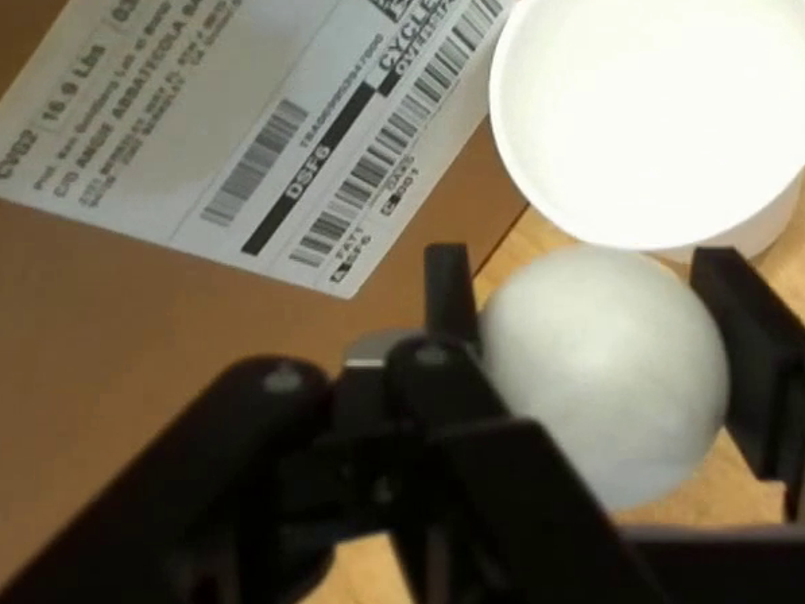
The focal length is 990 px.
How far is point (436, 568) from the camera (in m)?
0.11
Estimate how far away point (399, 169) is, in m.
0.28
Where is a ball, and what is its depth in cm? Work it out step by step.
Location: (602, 347)
Edge pixels: (523, 270), (704, 456)
Size in pixels = sqrt((704 - 523)^2 + (456 - 270)^2) = 260 px
Real size: about 3.8 cm
Depth = focal length * real size / size in pixels = 990 * 3.8 / 260 = 14.5 cm
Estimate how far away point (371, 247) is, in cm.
29.6
